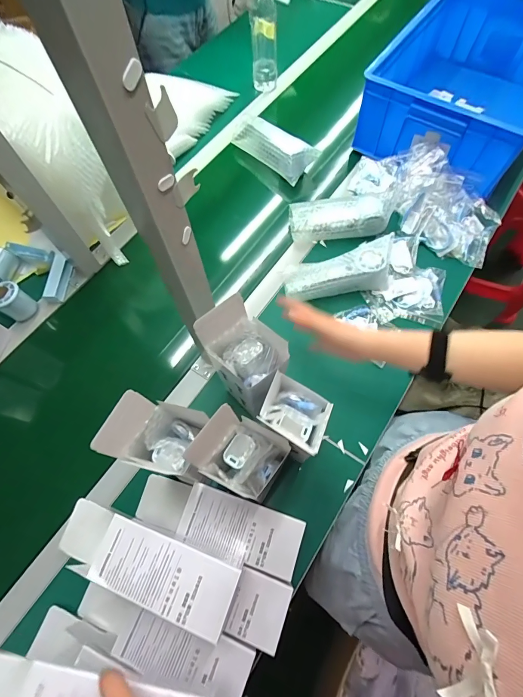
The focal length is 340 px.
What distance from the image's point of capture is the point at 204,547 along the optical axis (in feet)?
1.485

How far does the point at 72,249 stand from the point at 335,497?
64.6cm

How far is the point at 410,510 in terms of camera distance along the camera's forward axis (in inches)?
12.48

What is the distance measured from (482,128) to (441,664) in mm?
793

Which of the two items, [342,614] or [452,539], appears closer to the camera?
[452,539]

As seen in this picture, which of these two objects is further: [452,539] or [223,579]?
[223,579]

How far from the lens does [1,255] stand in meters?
0.688

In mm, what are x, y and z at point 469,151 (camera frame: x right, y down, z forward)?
(411, -390, 684)

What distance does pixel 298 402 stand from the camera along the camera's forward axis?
0.459 meters

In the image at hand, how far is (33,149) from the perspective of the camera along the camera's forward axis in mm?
518

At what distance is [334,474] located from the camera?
1.842ft

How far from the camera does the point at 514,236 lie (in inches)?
54.73

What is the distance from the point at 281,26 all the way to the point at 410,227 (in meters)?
1.010

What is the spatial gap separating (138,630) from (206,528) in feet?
0.469

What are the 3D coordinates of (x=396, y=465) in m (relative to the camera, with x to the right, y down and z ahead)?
(0.163, 0.142, 0.415)

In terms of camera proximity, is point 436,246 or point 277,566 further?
point 436,246

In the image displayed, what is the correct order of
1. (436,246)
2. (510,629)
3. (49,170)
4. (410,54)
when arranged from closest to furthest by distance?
1. (510,629)
2. (49,170)
3. (436,246)
4. (410,54)

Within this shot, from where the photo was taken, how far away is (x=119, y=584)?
376 mm

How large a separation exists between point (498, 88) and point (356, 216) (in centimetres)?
67.0

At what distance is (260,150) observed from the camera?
0.805m

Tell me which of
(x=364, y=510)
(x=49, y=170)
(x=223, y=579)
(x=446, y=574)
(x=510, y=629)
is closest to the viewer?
(x=510, y=629)

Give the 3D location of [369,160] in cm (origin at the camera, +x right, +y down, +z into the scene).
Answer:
(24.0, -41.8, 76.7)

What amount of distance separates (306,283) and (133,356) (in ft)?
2.045
